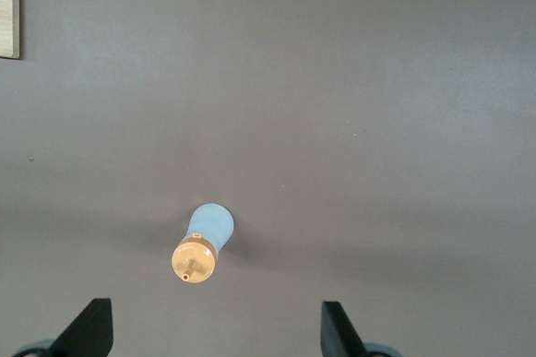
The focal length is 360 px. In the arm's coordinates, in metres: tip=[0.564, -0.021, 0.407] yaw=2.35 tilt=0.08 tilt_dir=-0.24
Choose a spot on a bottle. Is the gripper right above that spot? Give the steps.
Bottle: at (210, 228)
Going straight down, the gripper lands at: (250, 175)
Gap right in the picture ≈ -0.051 m
Gap up in the picture ≈ -0.058 m
Picture right, in the arm's axes = (cos(yaw), sin(yaw)) = (cos(2.35), sin(2.35)) = (-0.703, 0.711)
Picture up, in the arm's axes = (-sin(yaw), cos(yaw)) = (-0.711, -0.703)
Move = gap right × picture right + gap up × picture up = -0.051 × (-0.703, 0.711) + (-0.058) × (-0.711, -0.703) = (0.077, 0.005) m
Goal = tip + move = (0.564, -0.021) + (0.077, 0.005) = (0.641, -0.016) m
Length of the move = √(0.077² + 0.005²) = 0.077 m
Lined up (within 0.02 m)? 0.077 ≥ 0.02, so no
